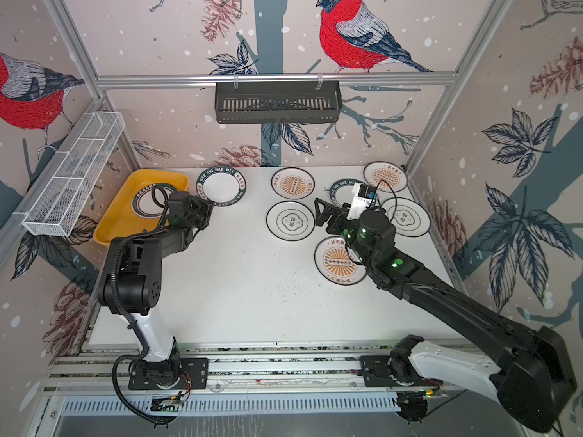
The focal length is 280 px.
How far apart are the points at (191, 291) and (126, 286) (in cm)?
42.4
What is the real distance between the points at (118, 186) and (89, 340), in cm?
53.4
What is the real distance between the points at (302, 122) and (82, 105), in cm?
76.7
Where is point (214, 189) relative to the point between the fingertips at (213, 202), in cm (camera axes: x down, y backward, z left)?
-4.6, -3.7, -0.1
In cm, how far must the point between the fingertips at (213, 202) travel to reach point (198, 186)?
8.1
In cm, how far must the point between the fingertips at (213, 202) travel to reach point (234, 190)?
9.0
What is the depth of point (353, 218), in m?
0.691
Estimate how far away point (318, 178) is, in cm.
118.9
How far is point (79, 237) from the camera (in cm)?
88.6
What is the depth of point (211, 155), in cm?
121.6
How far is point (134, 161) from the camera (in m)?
1.196
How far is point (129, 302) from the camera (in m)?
0.491
